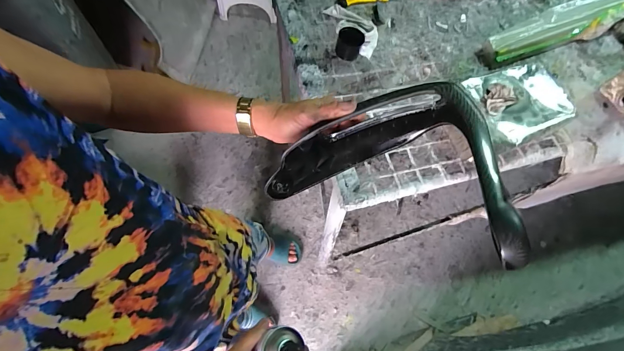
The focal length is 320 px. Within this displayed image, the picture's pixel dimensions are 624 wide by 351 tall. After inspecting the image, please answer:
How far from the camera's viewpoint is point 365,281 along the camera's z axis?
56.67 inches

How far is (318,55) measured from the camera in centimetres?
82.7

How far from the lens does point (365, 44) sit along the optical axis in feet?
2.66

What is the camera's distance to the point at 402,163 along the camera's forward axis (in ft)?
2.38

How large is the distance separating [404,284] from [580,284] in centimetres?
84.9

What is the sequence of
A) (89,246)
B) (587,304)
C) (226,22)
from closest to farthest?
1. (89,246)
2. (587,304)
3. (226,22)

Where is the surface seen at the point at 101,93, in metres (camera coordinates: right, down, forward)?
(-0.239, -0.094, 0.363)

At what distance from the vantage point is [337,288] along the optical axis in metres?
1.43

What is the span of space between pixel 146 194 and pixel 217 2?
1.89 m

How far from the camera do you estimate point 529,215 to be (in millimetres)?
1550

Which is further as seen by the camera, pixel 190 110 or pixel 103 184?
pixel 190 110

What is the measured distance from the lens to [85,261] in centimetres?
25.4

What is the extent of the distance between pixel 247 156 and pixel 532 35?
4.095 ft

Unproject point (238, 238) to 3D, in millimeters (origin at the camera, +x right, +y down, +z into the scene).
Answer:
(-152, 131, 661)

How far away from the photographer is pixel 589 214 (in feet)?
5.30

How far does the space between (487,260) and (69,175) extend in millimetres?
1657

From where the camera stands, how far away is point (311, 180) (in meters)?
0.41

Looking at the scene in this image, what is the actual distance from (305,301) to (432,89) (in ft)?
4.16

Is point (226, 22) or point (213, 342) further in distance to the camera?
point (226, 22)

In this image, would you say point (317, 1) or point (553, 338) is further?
point (553, 338)

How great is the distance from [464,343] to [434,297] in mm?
207

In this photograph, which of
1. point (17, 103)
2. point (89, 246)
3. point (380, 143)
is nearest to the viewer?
point (17, 103)

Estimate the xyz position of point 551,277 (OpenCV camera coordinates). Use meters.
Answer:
(1.100, 0.467, 1.459)
